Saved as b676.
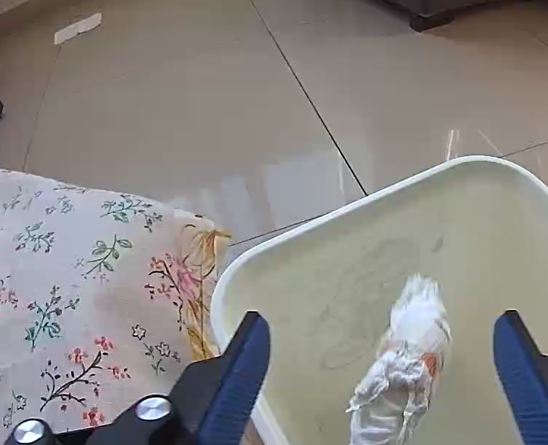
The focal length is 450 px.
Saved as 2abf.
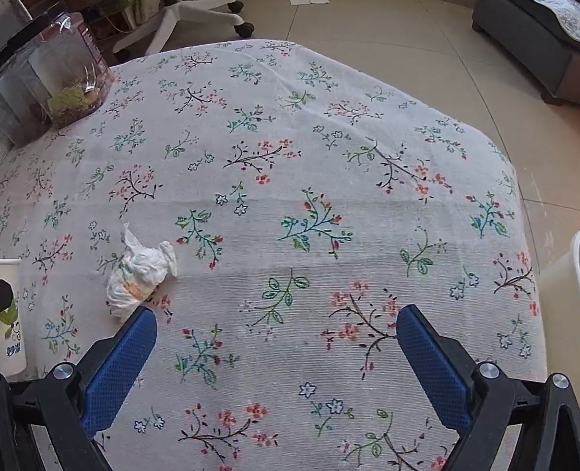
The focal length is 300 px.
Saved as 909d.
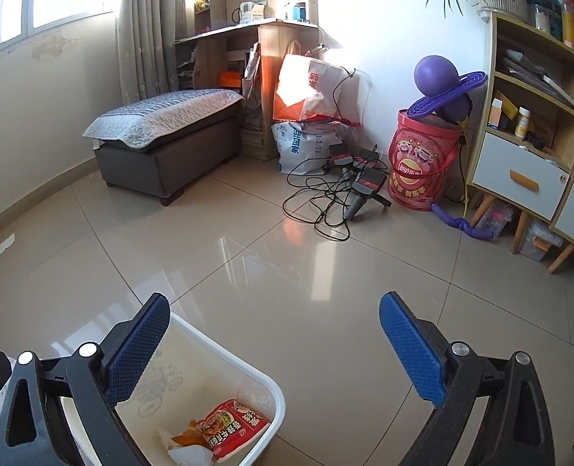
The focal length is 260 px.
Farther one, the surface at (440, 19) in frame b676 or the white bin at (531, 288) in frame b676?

The surface at (440, 19) in frame b676

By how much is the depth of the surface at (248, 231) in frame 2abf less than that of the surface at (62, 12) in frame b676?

123.0 centimeters

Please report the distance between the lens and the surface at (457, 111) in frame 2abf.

~62.0 centimeters

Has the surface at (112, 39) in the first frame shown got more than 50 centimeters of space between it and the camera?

Yep

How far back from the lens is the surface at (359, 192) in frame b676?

~64.1 centimeters

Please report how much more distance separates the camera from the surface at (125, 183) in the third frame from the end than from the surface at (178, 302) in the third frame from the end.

~44.7 centimeters

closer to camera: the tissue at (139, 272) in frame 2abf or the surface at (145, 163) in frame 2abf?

The tissue at (139, 272) in frame 2abf

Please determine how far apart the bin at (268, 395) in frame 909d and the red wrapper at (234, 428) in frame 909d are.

~16.6 centimeters

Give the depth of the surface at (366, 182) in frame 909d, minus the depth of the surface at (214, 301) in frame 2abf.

70.1 centimeters

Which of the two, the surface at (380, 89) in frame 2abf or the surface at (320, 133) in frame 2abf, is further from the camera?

The surface at (380, 89) in frame 2abf

